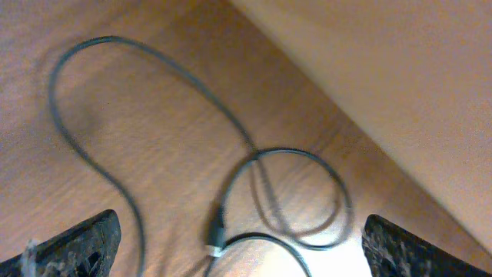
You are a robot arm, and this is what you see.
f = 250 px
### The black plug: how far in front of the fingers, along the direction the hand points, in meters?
0.13 meters

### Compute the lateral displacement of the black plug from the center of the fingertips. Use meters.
Left: 0.03 meters

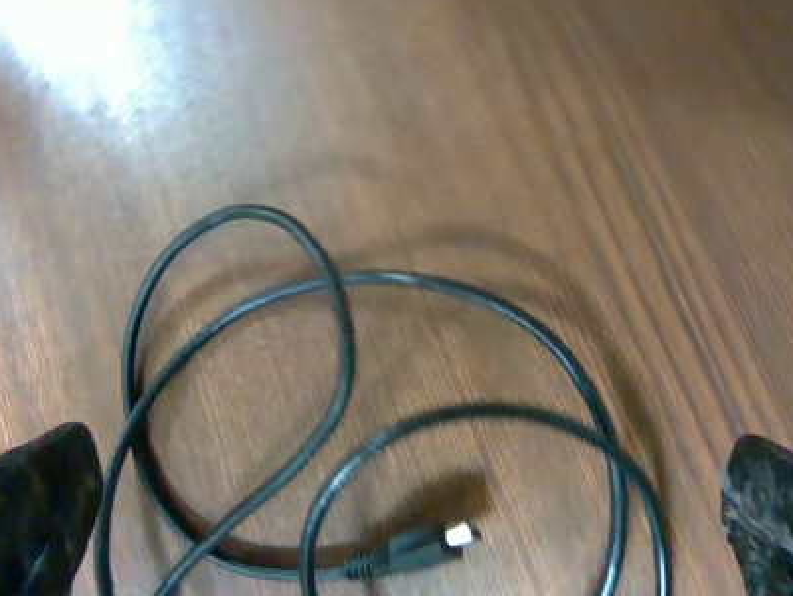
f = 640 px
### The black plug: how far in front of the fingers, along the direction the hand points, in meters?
0.10 meters

